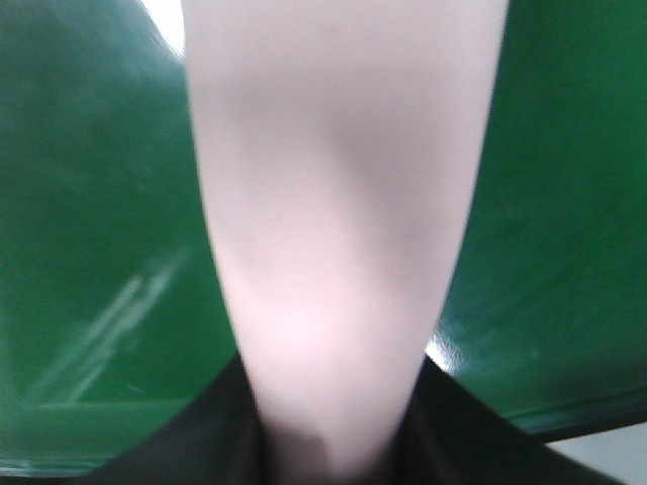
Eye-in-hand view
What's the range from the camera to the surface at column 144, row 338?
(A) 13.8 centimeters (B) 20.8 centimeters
(B)
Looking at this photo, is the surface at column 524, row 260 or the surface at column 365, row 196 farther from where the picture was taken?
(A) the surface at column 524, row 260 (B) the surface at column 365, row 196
(A)
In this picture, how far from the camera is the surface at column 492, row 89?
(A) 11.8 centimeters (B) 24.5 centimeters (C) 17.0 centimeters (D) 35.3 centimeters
(C)
